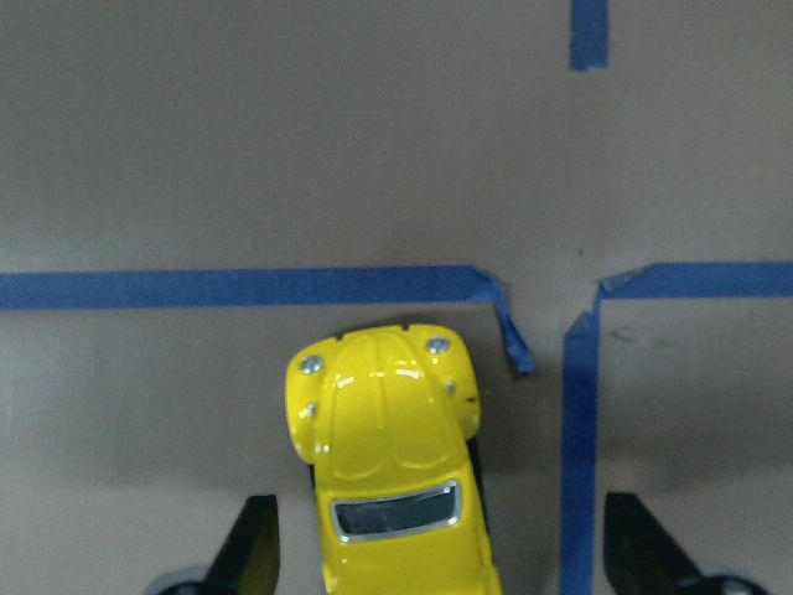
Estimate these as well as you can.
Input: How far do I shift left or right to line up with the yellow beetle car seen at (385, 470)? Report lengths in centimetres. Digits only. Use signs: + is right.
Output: -1.6
